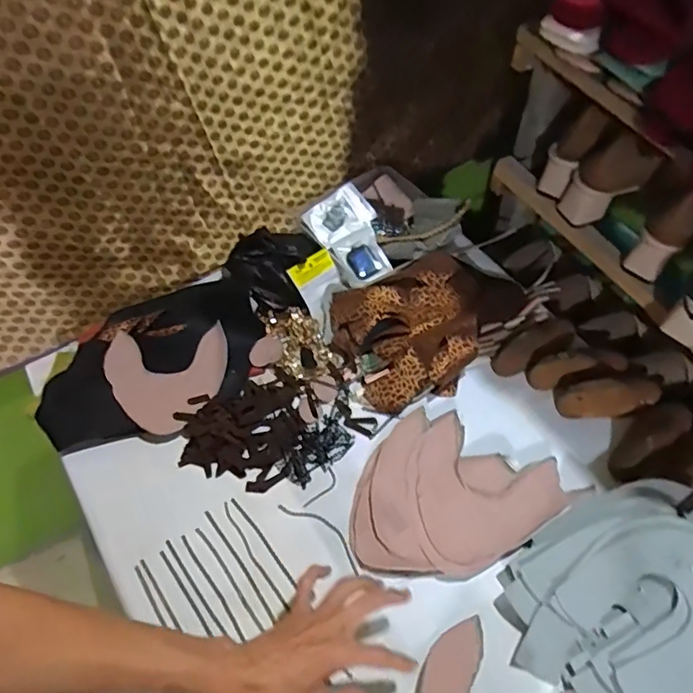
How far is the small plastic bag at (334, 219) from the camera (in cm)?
85.6
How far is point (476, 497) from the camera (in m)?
0.652
